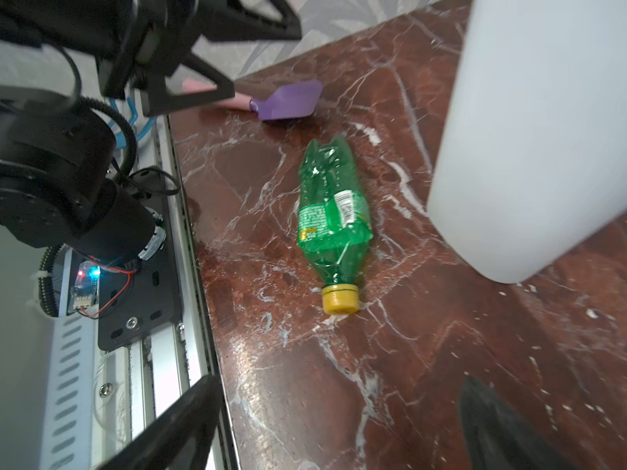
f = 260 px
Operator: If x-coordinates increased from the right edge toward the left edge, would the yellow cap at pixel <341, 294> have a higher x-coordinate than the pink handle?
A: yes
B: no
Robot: B
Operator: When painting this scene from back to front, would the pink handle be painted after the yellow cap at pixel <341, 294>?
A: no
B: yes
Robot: A
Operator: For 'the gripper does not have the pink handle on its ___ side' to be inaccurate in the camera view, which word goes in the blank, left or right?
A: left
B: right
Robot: A
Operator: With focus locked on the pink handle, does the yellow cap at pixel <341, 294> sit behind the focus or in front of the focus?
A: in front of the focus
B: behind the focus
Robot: A
